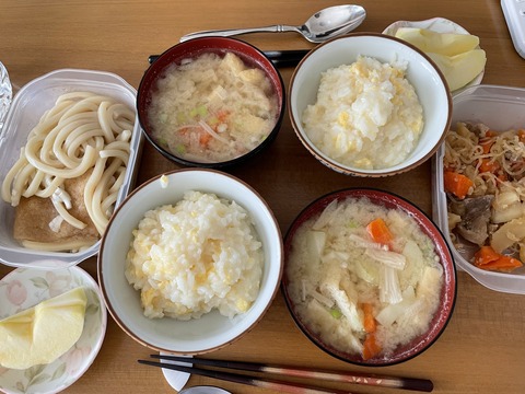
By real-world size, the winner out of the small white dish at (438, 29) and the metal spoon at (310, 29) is the metal spoon.
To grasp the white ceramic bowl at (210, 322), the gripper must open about 0.120 meters.
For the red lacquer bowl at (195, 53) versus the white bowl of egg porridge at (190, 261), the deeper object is the red lacquer bowl.
